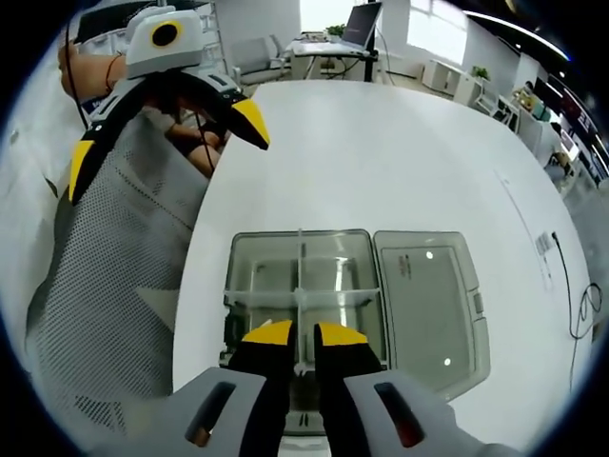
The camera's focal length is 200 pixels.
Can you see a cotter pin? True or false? False.
